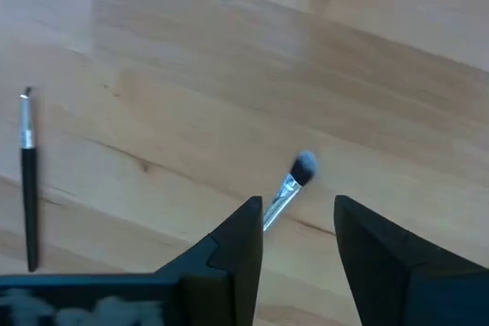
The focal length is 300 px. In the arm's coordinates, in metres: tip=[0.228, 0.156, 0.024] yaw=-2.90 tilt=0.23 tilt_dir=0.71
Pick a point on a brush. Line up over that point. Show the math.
Brush: at (305, 167)
Going straight down, the gripper lands at: (313, 166)
Offset right in the picture ≈ -0.003 m
Offset up in the picture ≈ 0.000 m
Picture right, in the arm's axes = (cos(yaw), sin(yaw)) = (cos(-2.90), sin(-2.90)) = (-0.971, -0.239)
Picture up, in the arm's axes = (-sin(yaw), cos(yaw)) = (0.239, -0.971)
Move = offset right × picture right + offset up × picture up = -0.003 × (-0.971, -0.239) + 0.000 × (0.239, -0.971) = (0.003, 0.001) m
New position = tip + move = (0.228, 0.156) + (0.003, 0.001) = (0.231, 0.157) m
Distance to move = √(0.003² + 0.001²) = 0.003 m
Lined up before the move (within 0.02 m)? 0.003 < 0.02, so yes
